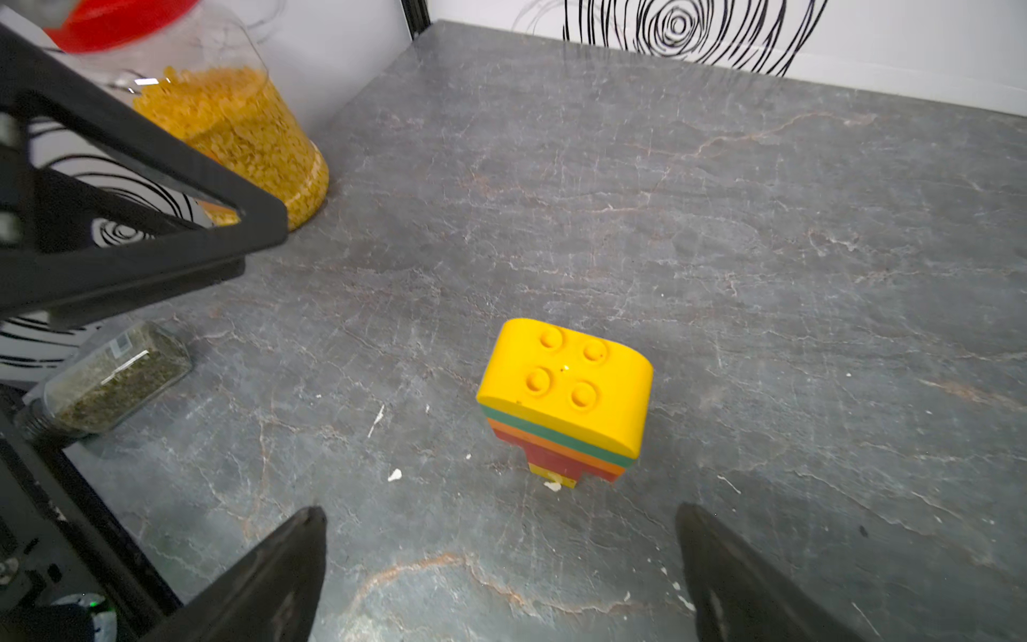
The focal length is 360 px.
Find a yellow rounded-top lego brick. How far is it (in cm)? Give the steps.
Pixel: (565, 380)
Endpoints: (492, 353), (647, 409)
Size in pixels = sqrt((647 - 492)^2 + (409 - 353)^2) = 165 px
Physical size: about 6.0 cm
Distance = focal length * physical size / size in pixels = 360 * 6.0 / 165 = 13.1 cm
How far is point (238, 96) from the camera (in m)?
0.319
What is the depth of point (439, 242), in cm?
36.9
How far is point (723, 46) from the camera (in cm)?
46.7
